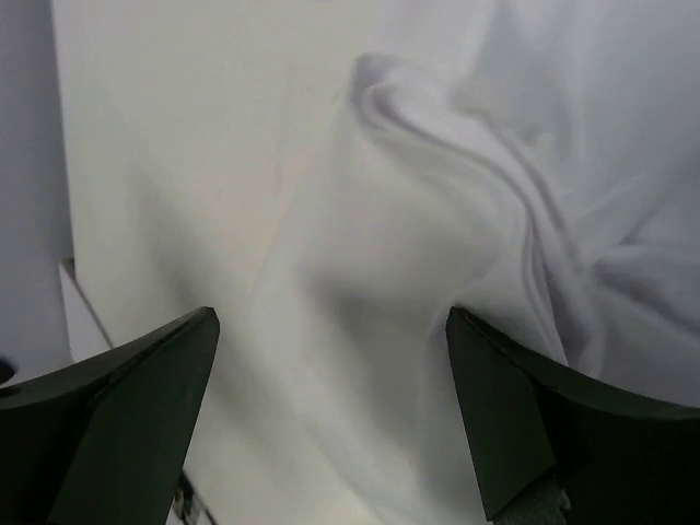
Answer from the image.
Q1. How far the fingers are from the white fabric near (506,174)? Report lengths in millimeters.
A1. My estimate: 75 millimetres.

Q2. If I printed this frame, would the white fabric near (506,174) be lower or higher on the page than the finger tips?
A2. The white fabric near (506,174) is higher in the frame.

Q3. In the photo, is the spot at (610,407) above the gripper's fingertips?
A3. No.

